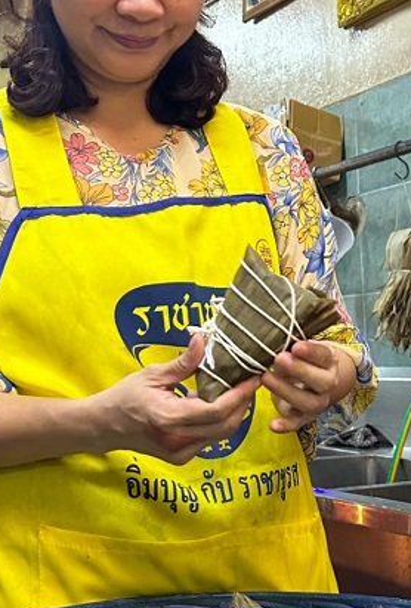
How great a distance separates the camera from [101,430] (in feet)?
2.95

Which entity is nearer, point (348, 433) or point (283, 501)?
point (283, 501)

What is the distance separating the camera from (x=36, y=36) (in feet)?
3.92

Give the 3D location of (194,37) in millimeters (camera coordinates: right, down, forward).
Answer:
(-15, -344, 1285)

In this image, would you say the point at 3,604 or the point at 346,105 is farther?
the point at 346,105

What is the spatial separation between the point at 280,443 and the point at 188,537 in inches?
6.4

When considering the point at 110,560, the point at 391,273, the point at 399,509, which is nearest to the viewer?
the point at 110,560

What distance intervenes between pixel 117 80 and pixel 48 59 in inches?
3.3

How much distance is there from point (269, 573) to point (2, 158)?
55 cm

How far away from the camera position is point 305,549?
1.10 metres

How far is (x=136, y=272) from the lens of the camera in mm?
1072

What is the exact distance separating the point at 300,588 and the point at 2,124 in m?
0.63

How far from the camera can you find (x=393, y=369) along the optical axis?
283cm

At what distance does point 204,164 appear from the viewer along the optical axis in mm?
1201

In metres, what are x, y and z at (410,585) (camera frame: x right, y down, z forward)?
(0.37, 0.51, 1.72)

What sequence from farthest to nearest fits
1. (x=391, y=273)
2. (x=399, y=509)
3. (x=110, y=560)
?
(x=391, y=273) → (x=399, y=509) → (x=110, y=560)

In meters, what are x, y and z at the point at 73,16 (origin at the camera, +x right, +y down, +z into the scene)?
(-0.15, -0.32, 1.09)

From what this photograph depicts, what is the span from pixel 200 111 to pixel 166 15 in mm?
172

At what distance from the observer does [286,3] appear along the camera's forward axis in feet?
11.5

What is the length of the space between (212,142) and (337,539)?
95 cm

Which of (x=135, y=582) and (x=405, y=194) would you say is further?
(x=405, y=194)

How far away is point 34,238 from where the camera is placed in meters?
1.05

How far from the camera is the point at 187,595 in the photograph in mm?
966
